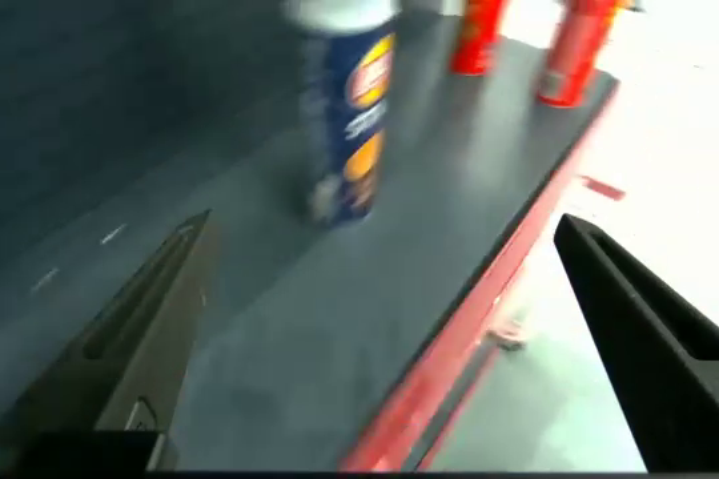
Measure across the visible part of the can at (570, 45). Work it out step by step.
Physical span ≈ 5.2 cm
Edge pixels: (553, 38), (595, 56)
Apparent span = √((595 − 553)² + (56 − 38)²) = 46 px
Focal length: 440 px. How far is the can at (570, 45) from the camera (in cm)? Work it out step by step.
Depth = focal length × physical span / apparent span = 440 × 5.2 / 46 = 49.7 cm
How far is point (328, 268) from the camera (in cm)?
40.5
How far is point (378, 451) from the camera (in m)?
0.31
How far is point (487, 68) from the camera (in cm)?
60.4
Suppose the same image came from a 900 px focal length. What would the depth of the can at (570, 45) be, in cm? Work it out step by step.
Depth = focal length × physical span / apparent span = 900 × 5.2 / 46 = 101.7 cm
